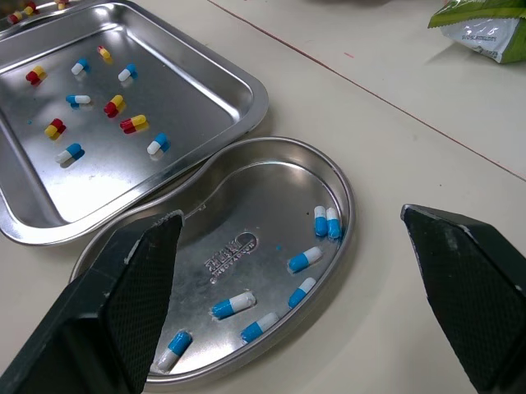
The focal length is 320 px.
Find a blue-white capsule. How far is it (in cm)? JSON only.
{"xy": [309, 282], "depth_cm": 17.9}
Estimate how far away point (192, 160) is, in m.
0.220
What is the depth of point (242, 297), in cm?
17.7
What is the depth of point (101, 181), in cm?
24.4
